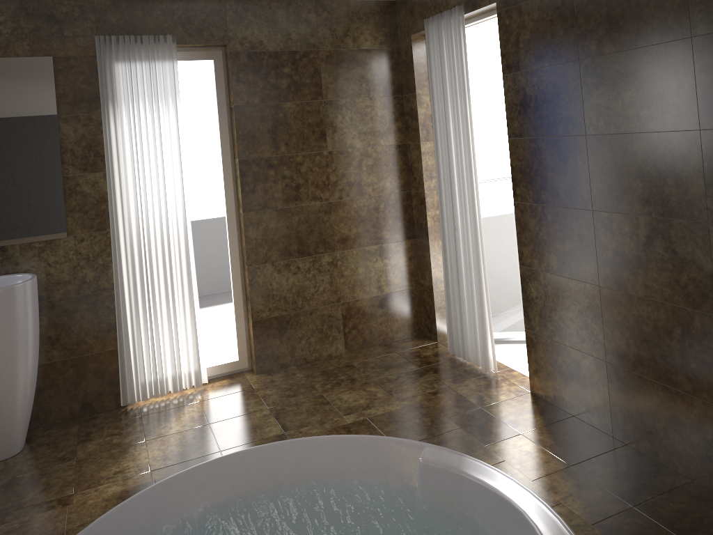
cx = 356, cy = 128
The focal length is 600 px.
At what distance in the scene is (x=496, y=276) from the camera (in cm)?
429

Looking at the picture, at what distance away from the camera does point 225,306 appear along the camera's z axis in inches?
229

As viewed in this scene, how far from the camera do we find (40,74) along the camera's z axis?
3.54 meters

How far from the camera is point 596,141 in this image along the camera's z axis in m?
2.79

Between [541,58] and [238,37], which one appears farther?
[238,37]

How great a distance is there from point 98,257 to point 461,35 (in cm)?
258

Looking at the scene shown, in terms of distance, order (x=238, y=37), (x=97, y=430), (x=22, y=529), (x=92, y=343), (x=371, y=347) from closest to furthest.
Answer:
(x=22, y=529), (x=97, y=430), (x=92, y=343), (x=238, y=37), (x=371, y=347)

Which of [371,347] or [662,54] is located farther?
[371,347]

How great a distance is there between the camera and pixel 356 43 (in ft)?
14.3

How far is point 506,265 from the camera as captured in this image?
14.0 feet

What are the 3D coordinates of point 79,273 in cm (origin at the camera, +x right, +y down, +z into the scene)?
(-165, 86, 358)

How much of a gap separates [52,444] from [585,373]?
283 cm

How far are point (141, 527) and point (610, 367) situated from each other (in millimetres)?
2105

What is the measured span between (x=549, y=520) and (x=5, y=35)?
3560mm

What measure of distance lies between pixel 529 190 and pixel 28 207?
9.34 ft

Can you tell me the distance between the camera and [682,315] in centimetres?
244

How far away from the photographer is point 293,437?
309cm

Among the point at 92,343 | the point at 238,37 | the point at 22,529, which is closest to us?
the point at 22,529

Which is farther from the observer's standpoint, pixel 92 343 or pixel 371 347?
pixel 371 347

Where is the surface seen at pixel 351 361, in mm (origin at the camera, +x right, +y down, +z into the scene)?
(-31, 1570, 4071)

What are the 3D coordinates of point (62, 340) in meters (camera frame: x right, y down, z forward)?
(-1.73, 1.24, 3.53)

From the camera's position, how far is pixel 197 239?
6.36 meters

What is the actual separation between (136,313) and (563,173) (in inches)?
103
